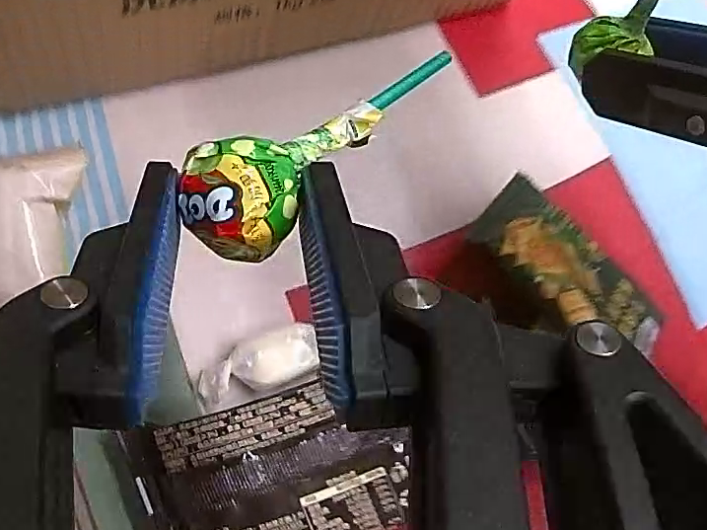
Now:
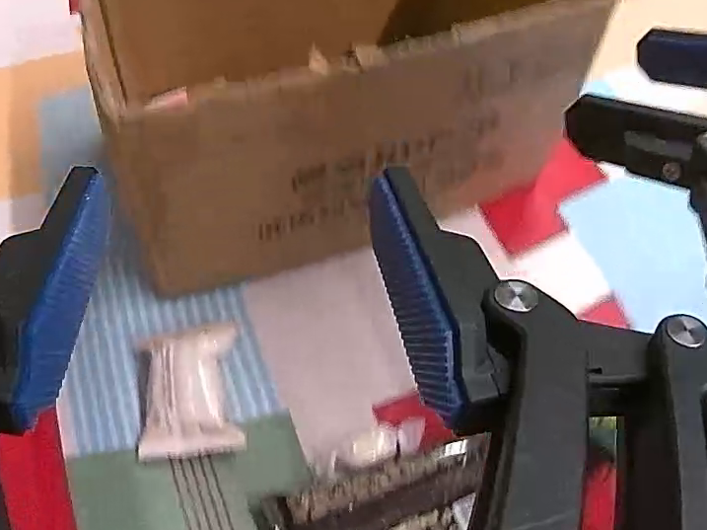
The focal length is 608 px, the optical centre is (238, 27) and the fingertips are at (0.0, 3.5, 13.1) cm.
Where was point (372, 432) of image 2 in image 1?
[285, 334]
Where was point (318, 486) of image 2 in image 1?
[204, 412]
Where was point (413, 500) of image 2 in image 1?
[347, 447]
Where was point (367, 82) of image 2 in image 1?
out of view
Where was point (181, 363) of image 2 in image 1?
[0, 205]
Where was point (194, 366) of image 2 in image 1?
[17, 210]
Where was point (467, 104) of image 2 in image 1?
out of view
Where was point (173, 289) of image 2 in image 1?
[7, 102]
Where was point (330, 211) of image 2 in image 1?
out of view
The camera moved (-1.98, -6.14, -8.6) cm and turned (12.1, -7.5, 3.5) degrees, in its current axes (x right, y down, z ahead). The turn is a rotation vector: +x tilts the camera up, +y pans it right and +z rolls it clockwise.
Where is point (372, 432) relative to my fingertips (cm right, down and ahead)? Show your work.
Same point in image 1: (285, 334)
Lens distortion: too large to triangulate
Depth by eye ≈ 23.0 cm
Right of the camera ≈ 6.2 cm
Down from the camera ≈ 18.7 cm
From the fingertips = (right, down, depth) - fingertips = (6.2, 18.7, 23.0) - (0.0, 3.5, 13.1) = (6.2, 15.2, 9.9) cm
Between the fingers? no
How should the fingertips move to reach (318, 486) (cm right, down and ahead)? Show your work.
Same point in image 1: (204, 412)
Lens distortion: too large to triangulate
Depth by eye ≈ 20.7 cm
Right of the camera ≈ 3.5 cm
Down from the camera ≈ 19.9 cm
From the fingertips = (right, down, depth) - fingertips = (3.5, 19.9, 20.7) - (0.0, 3.5, 13.1) = (3.5, 16.4, 7.6) cm
Between the fingers? no
